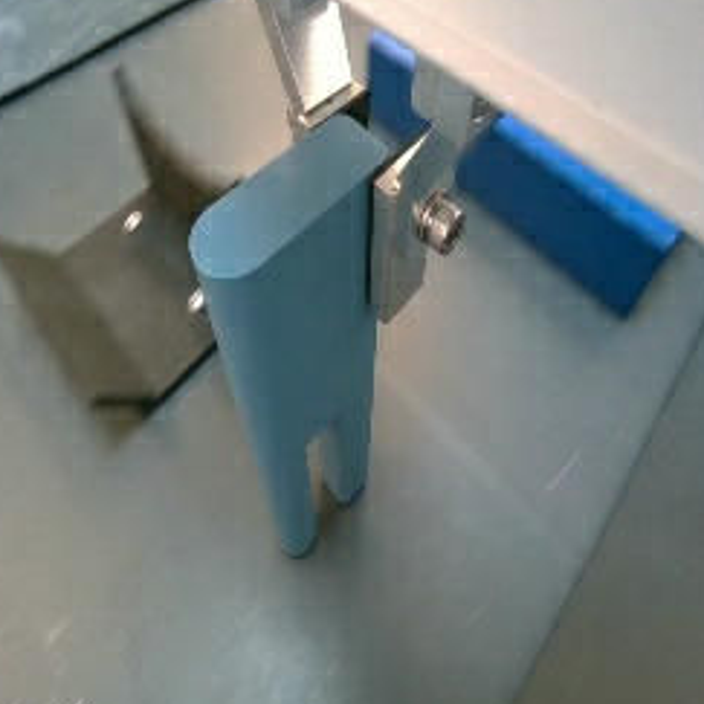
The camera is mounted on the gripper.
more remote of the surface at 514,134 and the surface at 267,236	surface at 514,134
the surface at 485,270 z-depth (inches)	12
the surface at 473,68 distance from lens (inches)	3
